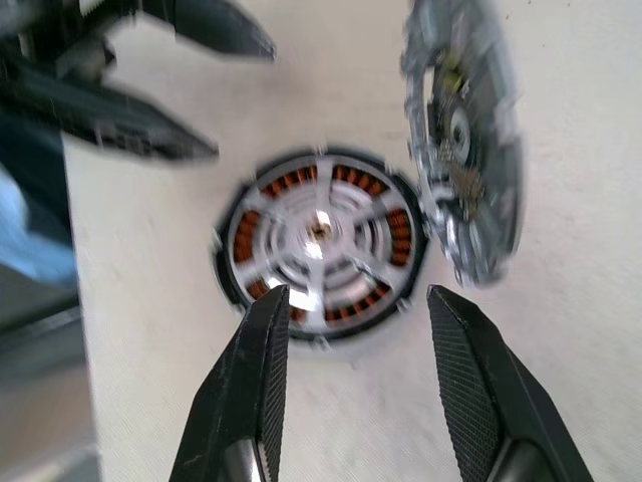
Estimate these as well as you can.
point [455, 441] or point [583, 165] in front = point [455, 441]
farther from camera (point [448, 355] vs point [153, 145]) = point [153, 145]
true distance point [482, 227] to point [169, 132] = 10 centimetres
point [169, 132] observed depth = 13 centimetres
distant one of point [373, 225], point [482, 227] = point [373, 225]
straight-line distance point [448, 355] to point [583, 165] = 16 centimetres
